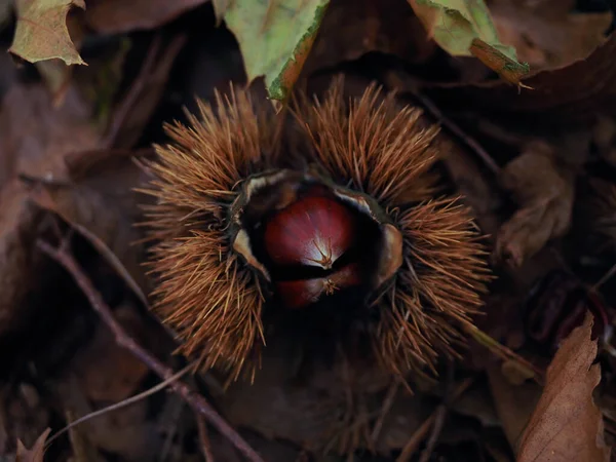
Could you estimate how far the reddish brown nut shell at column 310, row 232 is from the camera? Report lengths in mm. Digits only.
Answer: 258
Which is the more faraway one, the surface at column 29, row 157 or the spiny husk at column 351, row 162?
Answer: surface at column 29, row 157
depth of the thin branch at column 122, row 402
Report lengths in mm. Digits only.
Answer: 276
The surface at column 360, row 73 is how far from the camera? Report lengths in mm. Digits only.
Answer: 294
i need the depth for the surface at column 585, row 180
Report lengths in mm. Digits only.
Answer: 293
